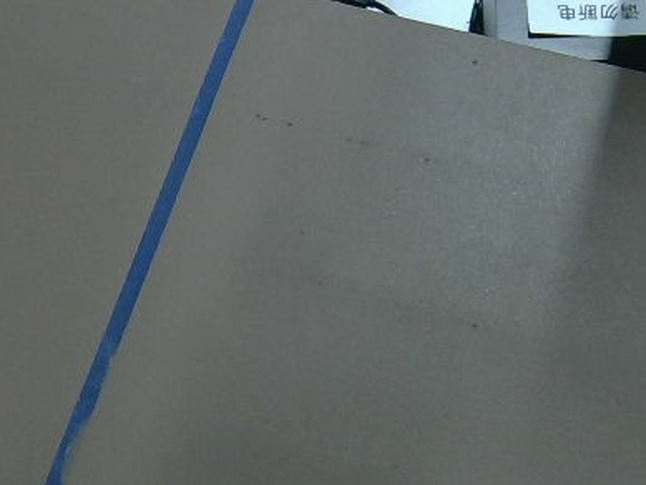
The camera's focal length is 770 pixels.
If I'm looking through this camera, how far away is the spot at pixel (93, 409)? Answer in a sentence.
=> That's 38.1 centimeters.
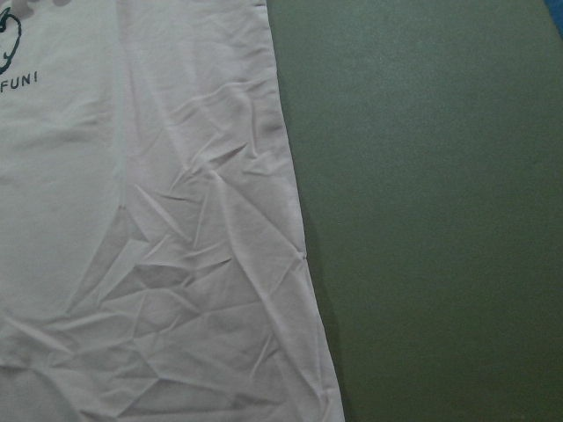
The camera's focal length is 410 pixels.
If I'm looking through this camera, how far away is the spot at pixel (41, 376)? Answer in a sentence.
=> That's 24.1 centimeters.
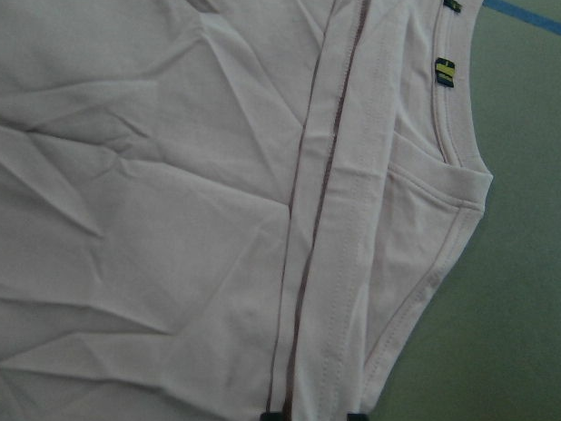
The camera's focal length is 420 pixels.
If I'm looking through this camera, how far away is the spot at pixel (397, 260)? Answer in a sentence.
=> That's 19.8 centimeters.
